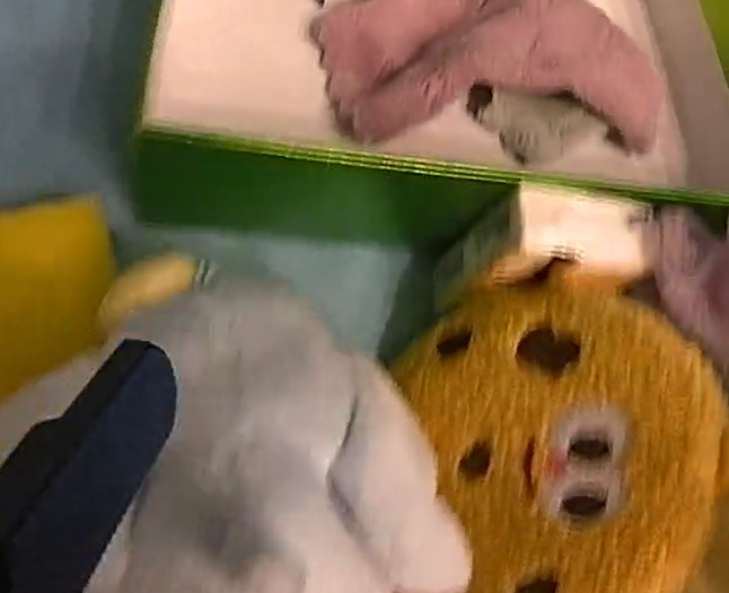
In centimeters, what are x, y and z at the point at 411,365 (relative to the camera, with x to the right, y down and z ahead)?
(1.5, 2.3, 22.8)

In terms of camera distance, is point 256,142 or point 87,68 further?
point 87,68

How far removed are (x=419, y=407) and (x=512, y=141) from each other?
0.13 metres

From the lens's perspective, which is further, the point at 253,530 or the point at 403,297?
the point at 403,297

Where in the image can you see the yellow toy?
(583, 485)

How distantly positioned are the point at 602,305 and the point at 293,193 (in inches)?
3.92

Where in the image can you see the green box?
(290, 185)

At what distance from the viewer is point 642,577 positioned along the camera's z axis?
16.1 centimetres

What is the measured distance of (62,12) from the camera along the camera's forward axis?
245 mm

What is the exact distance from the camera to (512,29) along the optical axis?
27.5cm

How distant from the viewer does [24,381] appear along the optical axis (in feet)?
0.61

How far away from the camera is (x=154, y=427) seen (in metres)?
0.11

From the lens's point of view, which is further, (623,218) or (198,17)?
(198,17)

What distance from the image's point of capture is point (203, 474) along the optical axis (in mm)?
148

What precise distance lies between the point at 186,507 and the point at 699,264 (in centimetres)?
16.8

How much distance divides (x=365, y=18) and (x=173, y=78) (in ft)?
0.28

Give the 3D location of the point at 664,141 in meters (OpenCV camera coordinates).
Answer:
(0.155, -0.077, 0.327)

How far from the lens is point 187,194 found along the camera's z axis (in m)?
0.21

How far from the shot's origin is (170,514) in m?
0.14
